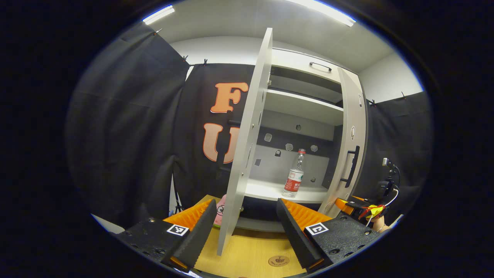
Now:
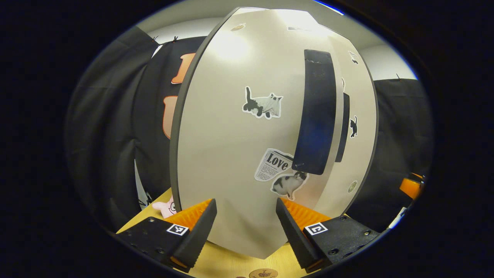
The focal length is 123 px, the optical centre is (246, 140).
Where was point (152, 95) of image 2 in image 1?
[190, 118]
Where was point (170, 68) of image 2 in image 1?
[205, 96]
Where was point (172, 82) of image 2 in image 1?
[211, 110]
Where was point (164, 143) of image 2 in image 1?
[203, 161]
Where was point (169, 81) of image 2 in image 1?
[207, 109]
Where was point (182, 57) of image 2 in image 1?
[217, 85]
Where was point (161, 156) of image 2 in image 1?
[197, 171]
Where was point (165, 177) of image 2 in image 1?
[198, 188]
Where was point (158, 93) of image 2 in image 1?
[196, 118]
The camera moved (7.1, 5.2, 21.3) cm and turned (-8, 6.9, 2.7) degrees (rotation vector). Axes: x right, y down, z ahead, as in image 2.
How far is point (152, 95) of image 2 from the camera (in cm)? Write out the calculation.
Same point in image 1: (190, 118)
Lens distortion: too large to triangulate
Depth by eye ≈ 58.7 cm
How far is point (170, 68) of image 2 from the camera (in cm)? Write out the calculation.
Same point in image 1: (205, 96)
Lens distortion: too large to triangulate
Depth by eye ≈ 58.7 cm
